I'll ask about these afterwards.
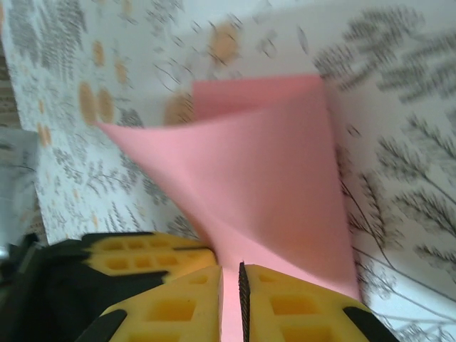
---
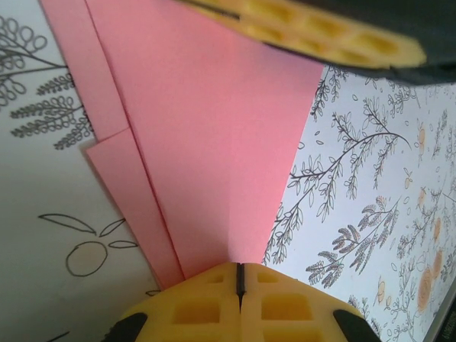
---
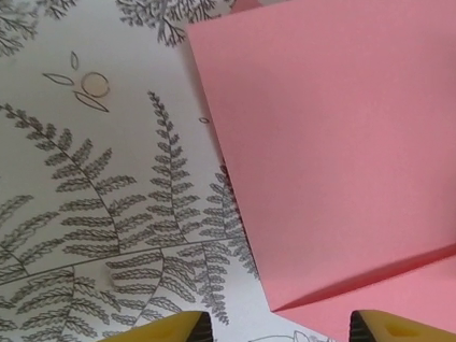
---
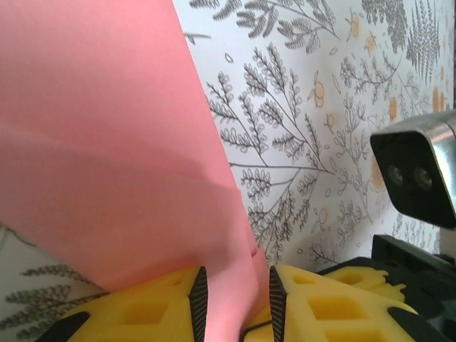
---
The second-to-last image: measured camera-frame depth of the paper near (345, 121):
13.9 cm
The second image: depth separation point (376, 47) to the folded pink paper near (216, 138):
2.5 cm
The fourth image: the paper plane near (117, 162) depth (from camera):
7.8 cm
